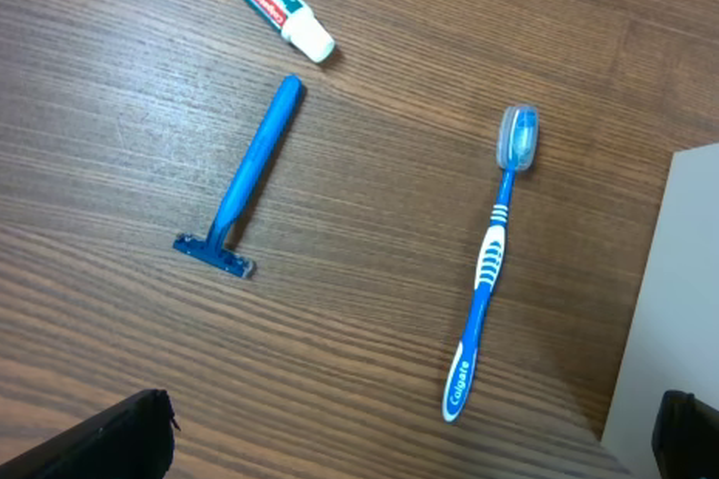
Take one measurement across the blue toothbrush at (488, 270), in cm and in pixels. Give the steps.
Real size: about 17.8 cm
Endpoints: (458, 414), (524, 106)
Size in the image = sqrt((524 - 458)^2 + (414 - 106)^2) = 315 px
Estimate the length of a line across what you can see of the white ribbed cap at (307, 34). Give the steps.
Real size: about 2.7 cm
Endpoints: (290, 17), (328, 55)
Size in the image = sqrt((328 - 290)^2 + (55 - 17)^2) = 54 px
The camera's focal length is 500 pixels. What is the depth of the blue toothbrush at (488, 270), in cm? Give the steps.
Distance = focal length * real size / size in the image = 500 * 17.8 / 315 = 28.3 cm
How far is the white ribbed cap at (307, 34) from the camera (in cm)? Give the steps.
Distance = focal length * real size / size in the image = 500 * 2.7 / 54 = 25.0 cm
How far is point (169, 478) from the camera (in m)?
0.282
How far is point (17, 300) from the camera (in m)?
0.272
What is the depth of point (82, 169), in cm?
27.4
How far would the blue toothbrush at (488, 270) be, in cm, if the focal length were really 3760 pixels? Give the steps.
Distance = focal length * real size / size in the image = 3760 * 17.8 / 315 = 212.5 cm
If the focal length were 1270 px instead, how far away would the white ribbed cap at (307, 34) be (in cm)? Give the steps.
Distance = focal length * real size / size in the image = 1270 * 2.7 / 54 = 63.5 cm
